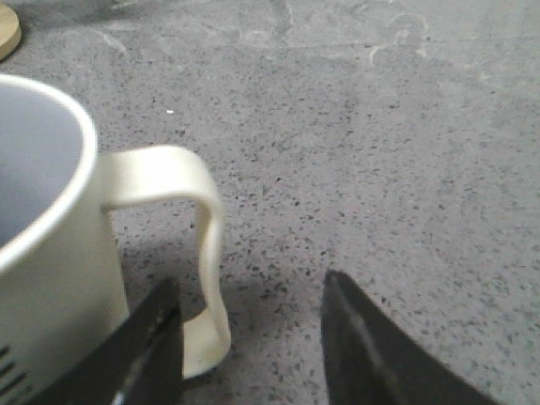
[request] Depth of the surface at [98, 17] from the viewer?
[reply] About 386 millimeters
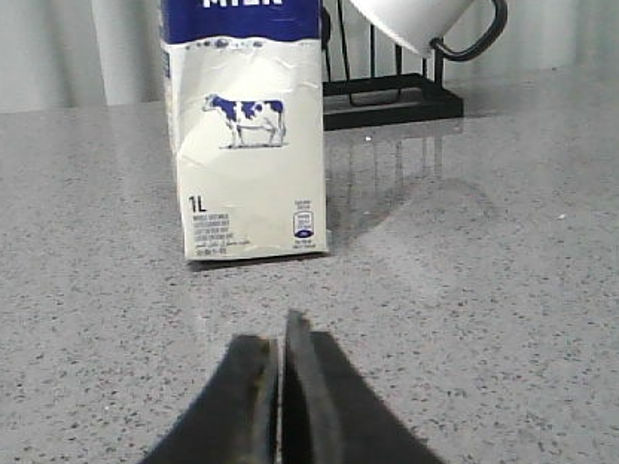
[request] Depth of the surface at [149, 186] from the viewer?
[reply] About 497 millimeters
